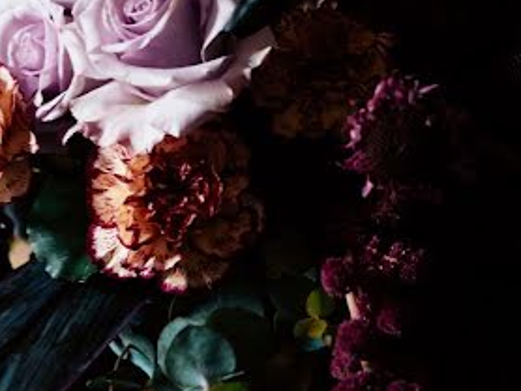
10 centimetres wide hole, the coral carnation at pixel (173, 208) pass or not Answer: Yep.
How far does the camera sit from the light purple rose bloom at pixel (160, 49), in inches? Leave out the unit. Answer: 32
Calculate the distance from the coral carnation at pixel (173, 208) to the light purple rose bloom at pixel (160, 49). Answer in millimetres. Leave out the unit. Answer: 65
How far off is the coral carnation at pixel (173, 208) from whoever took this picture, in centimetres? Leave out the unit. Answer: 81
